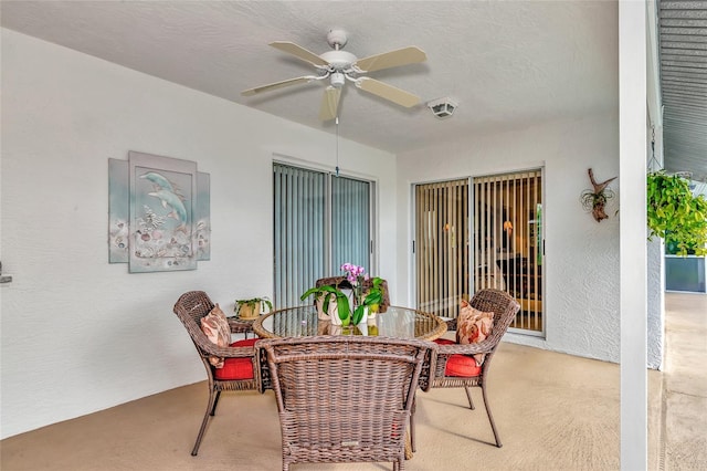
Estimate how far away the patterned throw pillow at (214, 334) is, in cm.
228.9
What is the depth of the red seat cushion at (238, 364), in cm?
218.4
